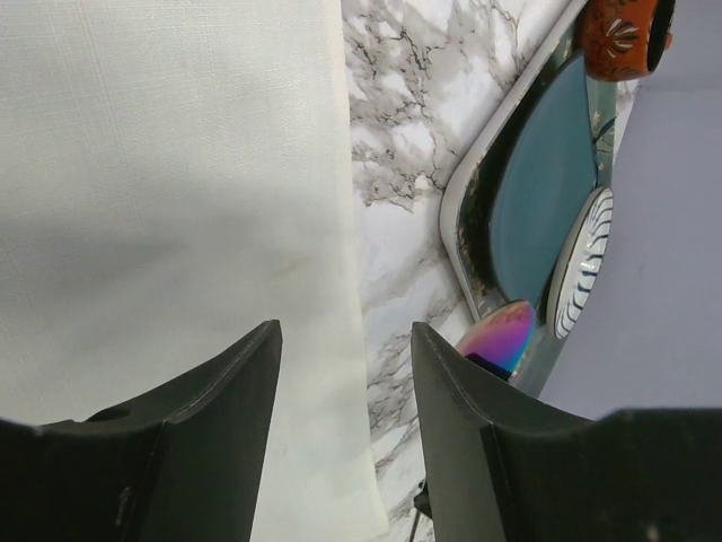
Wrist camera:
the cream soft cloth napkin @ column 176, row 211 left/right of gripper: Left
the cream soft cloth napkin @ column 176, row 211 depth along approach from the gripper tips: 3.9 cm
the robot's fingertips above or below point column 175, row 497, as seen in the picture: Above
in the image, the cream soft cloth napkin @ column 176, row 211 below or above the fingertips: Above
